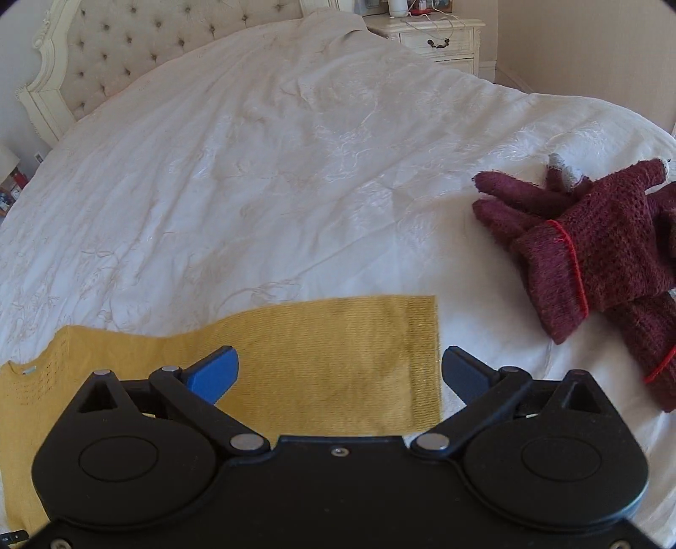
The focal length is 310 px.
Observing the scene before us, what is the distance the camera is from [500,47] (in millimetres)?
1431

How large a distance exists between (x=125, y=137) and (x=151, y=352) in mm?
730

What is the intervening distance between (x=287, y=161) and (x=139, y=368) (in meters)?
0.32

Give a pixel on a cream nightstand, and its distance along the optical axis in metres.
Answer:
[438, 38], 1.023 metres

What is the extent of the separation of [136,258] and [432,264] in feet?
1.29

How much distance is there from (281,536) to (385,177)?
0.28 meters

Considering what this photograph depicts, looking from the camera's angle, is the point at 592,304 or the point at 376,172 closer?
the point at 592,304

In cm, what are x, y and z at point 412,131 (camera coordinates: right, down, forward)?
(9.1, -19.7, 38.5)

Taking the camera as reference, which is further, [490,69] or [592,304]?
[490,69]

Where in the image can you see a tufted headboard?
(126,46)

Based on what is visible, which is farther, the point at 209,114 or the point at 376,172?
the point at 209,114

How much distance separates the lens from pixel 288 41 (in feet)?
2.52

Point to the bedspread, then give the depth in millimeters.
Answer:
(274, 169), 397 millimeters

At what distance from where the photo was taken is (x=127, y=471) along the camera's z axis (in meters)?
0.04

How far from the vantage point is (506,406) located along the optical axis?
6.8cm

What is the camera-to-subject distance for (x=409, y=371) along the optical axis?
0.18 metres

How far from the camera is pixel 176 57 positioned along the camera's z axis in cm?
101.5

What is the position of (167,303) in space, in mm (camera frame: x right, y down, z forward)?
(-198, 29, 313)

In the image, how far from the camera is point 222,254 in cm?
32.0

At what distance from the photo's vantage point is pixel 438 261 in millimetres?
204
